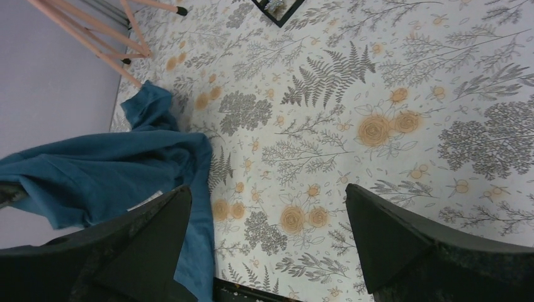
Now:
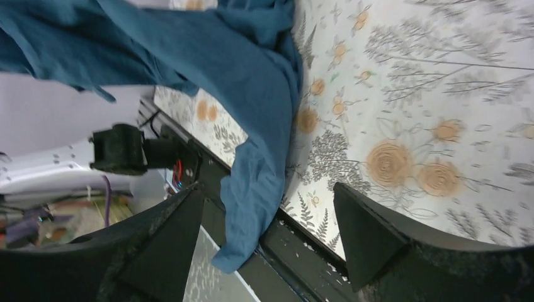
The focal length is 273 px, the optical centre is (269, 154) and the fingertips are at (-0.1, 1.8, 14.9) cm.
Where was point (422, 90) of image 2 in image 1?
[296, 173]
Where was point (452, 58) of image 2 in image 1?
[303, 155]
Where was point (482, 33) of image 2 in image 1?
[310, 143]
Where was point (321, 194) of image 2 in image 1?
[259, 256]
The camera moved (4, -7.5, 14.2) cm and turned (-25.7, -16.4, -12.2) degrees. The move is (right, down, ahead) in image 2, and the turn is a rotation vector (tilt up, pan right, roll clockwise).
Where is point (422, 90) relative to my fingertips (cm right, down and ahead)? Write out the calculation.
In image 1: (296, 173)
Lens distortion: small
Corrected for the turn = (296, 173) rotated by (25.7, 16.4, 12.2) degrees = (394, 58)
Parallax in y = 58 - 90 = -32 px
Pixels from centre = 58 - 154 = -96 px
Depth = (focal length × move down - pixels from centre × move ahead) / parallax = (273 × (-7.5) - (-96) × 14.2) / (-32) = (-2047.5 - (-1363.2)) / (-32) = -684.3 / (-32) = 21.4 cm
Right of the camera = (x - centre x) × depth / focal length = (422 - 269) × 21.4 / 273 = 12.0 cm
Down from the camera = (y - centre y) × depth / focal length = (90 - 154) × 21.4 / 273 = -5.0 cm
From the fingertips = (right, down, depth) - fingertips = (12.0, -5.0, 21.4) - (-0.1, 1.8, 14.9) = (12.1, -6.8, 6.5) cm
Would the fingertips close on that exact spot? no
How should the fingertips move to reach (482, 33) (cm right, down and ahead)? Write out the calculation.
In image 1: (310, 143)
Lens distortion: small
Corrected for the turn = (310, 143) rotated by (25.7, 16.4, 12.2) degrees = (425, 22)
Parallax in x = 425 - 482 = -57 px
Pixels from centre = 425 - 269 = 156 px
Depth = (focal length × move right - pixels from centre × move ahead) / parallax = (273 × 4 - 156 × 14.2) / (-57) = (1092 - 2215.2) / (-57) = -1123.2 / (-57) = 19.7 cm
Right of the camera ≈ 15.5 cm
Down from the camera ≈ -8.9 cm
From the fingertips = (right, down, depth) - fingertips = (15.5, -8.9, 19.7) - (-0.1, 1.8, 14.9) = (15.6, -10.7, 4.8) cm
Would the fingertips close on that exact spot? no
